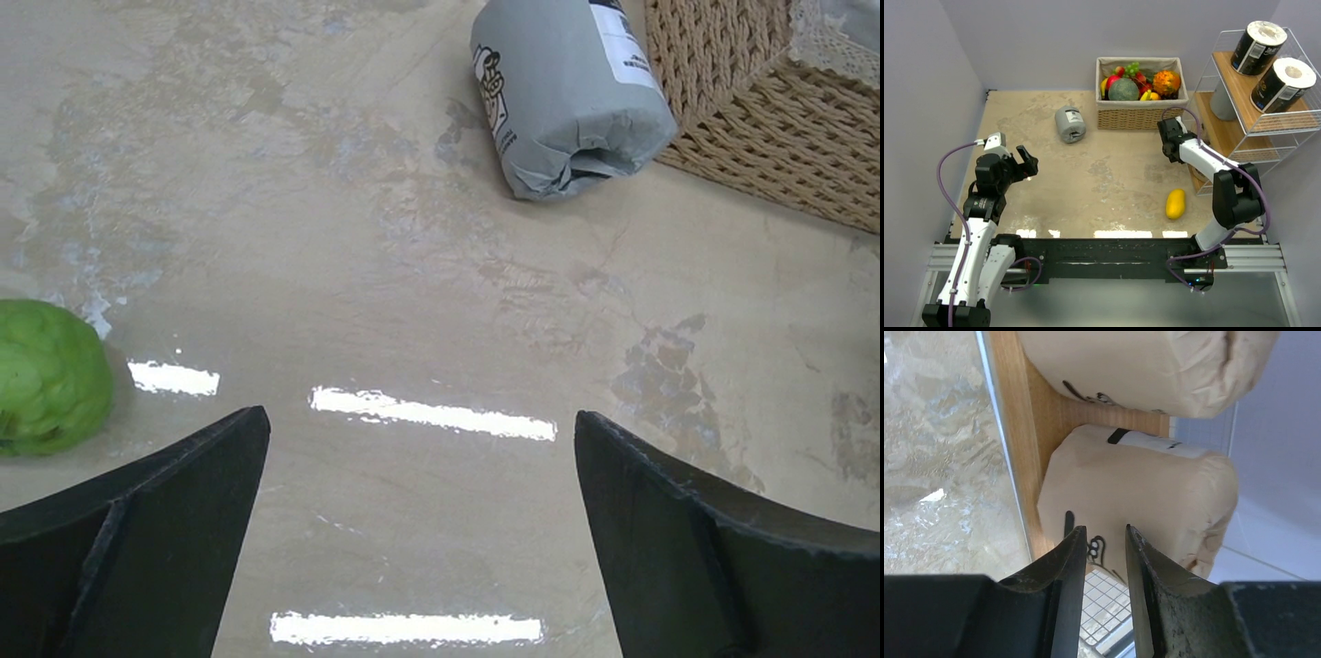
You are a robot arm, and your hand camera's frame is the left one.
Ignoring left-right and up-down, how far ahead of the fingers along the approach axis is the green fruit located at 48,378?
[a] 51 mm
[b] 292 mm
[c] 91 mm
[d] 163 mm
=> [a]
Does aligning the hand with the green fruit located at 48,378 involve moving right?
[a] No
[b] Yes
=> [a]
